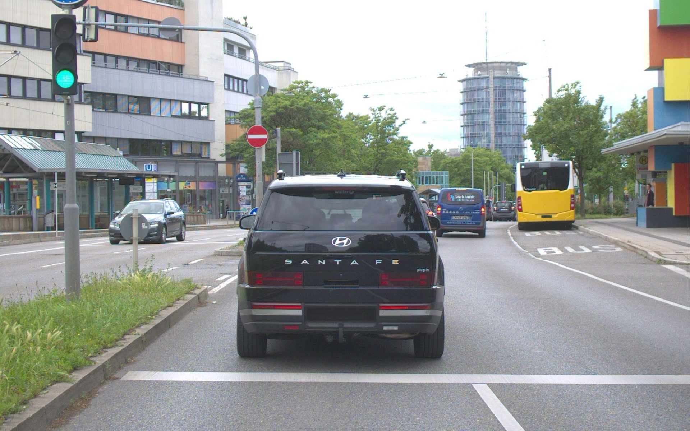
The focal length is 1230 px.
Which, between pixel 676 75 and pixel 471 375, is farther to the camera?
pixel 676 75

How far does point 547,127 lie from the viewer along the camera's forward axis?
235 ft

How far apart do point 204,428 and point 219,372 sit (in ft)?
8.36

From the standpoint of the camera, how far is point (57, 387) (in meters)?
8.70

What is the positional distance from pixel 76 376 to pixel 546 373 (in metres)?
4.15

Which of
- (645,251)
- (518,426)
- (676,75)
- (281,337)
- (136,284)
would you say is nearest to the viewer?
(518,426)

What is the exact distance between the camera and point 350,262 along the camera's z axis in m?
10.0

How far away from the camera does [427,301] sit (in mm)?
9850

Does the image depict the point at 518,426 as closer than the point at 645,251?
Yes

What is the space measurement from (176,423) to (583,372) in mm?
4048

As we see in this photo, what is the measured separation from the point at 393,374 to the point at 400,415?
1.81 m

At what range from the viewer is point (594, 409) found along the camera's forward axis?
8.92 metres

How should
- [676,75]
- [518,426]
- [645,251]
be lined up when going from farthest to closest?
[676,75] > [645,251] > [518,426]

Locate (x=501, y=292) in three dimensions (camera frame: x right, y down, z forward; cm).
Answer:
(254, 130, 1968)

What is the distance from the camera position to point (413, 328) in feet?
32.8

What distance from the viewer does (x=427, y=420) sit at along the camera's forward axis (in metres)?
8.40

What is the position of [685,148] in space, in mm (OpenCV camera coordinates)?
(13279, -2407, 47698)

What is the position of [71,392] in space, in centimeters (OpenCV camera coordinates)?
(-192, 127, 869)

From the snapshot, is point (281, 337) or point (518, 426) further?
point (281, 337)

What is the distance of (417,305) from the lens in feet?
32.4

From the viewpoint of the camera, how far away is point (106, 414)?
861cm

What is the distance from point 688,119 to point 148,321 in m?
38.3

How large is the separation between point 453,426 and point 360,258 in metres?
2.04
